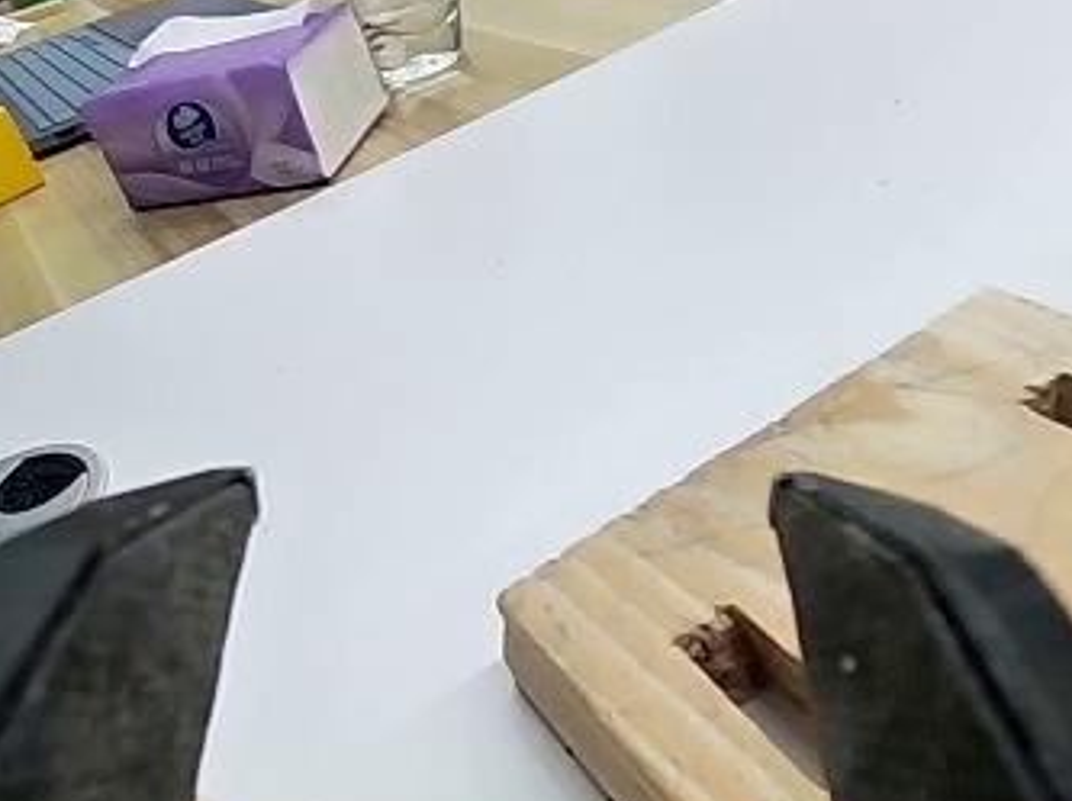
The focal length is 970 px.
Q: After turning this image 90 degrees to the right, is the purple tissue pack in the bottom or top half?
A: Top
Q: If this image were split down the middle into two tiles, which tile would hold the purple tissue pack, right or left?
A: Left
